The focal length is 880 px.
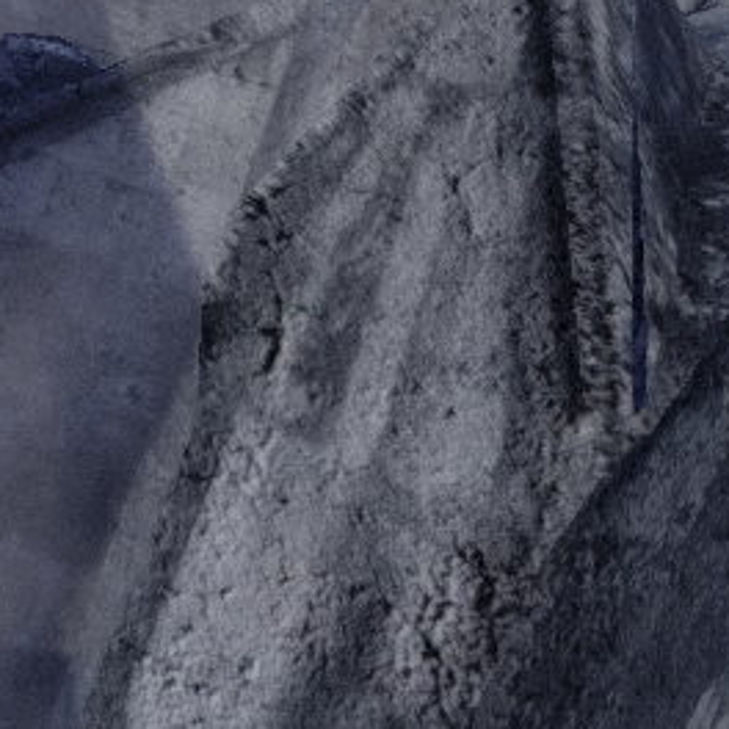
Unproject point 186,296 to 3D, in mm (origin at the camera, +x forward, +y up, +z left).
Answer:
(3865, 310, 716)

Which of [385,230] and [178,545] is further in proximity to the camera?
[178,545]

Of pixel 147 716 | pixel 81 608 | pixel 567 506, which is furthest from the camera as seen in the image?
pixel 81 608

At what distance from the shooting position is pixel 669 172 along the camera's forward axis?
1001mm

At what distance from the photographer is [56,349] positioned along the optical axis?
12.6 feet

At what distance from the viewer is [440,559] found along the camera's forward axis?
0.93m

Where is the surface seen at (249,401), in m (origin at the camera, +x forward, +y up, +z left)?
(1.13, -0.04, 0.13)

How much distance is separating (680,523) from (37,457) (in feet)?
10.6

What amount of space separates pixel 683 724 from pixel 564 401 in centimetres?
87

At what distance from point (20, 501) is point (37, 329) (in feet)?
2.27

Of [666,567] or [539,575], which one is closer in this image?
[539,575]

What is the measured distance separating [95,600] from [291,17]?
2.54m

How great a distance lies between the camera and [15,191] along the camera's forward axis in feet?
12.1

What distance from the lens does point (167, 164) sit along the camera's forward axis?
3765 millimetres

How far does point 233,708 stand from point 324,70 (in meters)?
2.81

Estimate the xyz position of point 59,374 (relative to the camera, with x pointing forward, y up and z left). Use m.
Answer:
(3.86, -0.01, 1.20)

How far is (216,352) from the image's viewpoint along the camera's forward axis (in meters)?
1.17

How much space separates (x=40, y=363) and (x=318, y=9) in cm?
183

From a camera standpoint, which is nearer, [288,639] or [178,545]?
[288,639]

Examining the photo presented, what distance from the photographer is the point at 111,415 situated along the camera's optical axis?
154 inches

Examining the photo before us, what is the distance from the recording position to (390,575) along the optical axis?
0.97 metres

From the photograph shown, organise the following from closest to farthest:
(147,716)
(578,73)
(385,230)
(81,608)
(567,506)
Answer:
1. (567,506)
2. (578,73)
3. (385,230)
4. (147,716)
5. (81,608)

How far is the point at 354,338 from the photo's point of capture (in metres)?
1.04
